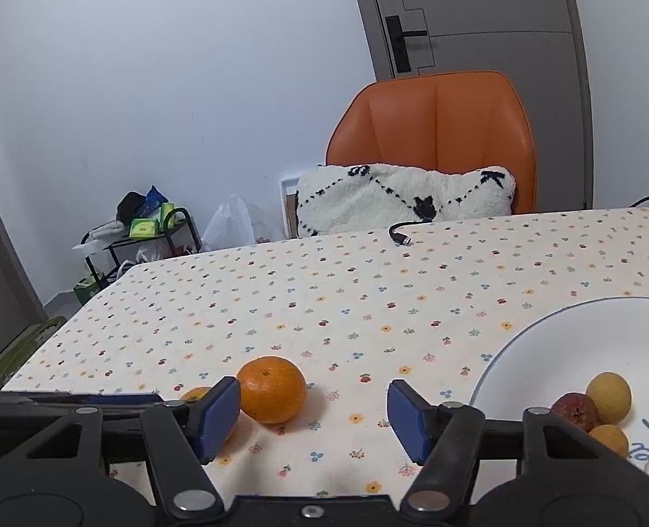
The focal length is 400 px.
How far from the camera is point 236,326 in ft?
1.137

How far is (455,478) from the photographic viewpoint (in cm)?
6.1

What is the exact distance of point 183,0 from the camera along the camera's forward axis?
1.439m

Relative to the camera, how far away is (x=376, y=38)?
140.3cm

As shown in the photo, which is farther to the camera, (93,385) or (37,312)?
(37,312)

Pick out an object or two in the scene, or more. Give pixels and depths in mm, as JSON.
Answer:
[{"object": "white plate", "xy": [570, 333], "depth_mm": 196}, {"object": "white cushion", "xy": [404, 194], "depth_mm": 782}, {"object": "dark red fruit", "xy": [575, 411], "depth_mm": 154}, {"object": "orange chair", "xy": [436, 119], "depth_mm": 837}]

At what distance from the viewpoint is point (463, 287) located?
0.322 metres

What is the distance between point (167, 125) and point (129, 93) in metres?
0.279

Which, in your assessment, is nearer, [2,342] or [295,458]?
[295,458]

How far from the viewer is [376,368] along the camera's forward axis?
10.23 inches

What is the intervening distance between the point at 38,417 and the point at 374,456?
16.5 cm

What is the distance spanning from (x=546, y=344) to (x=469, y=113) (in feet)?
2.310

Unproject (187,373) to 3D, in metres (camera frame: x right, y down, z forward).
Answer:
(-0.109, 0.087, 0.297)

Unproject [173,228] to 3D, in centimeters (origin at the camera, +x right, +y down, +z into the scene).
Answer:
(-71.5, -17.2, 180.0)

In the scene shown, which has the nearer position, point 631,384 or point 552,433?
point 552,433

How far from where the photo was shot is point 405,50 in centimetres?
140.4

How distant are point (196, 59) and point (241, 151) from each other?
0.490 m

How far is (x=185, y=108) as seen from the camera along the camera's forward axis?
1.688 m
